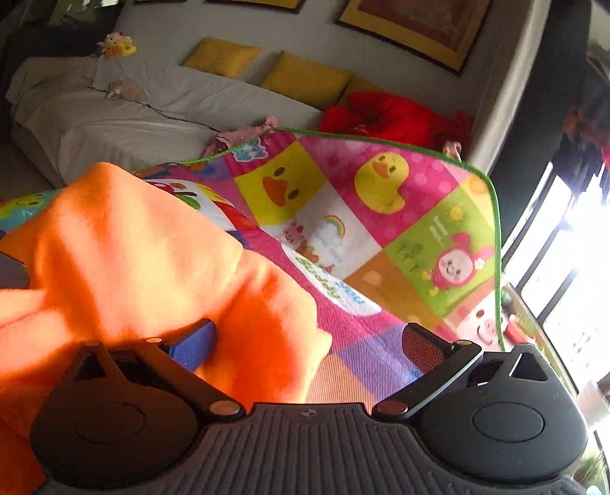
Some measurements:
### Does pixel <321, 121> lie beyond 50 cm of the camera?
yep

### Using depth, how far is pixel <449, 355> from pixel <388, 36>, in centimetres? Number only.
152.4

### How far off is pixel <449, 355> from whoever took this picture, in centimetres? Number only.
9.1

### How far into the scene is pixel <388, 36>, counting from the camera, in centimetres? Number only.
105.3

